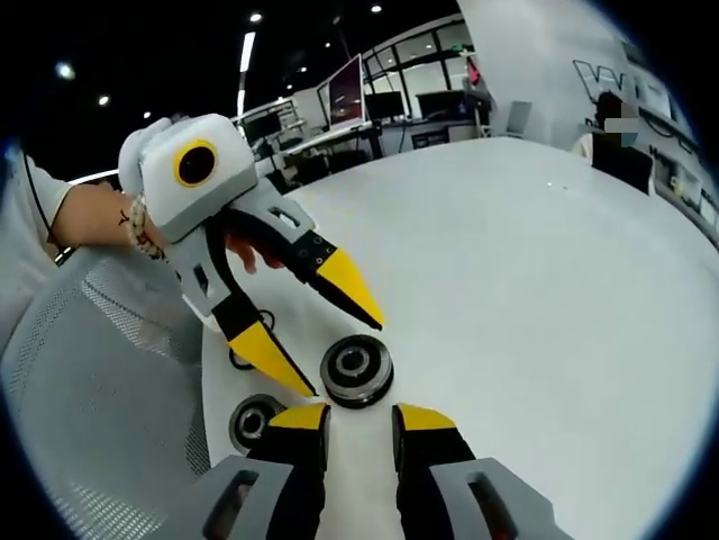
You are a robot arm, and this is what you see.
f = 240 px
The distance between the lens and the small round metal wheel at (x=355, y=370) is 125 mm.
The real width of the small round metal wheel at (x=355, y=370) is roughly 40 mm.
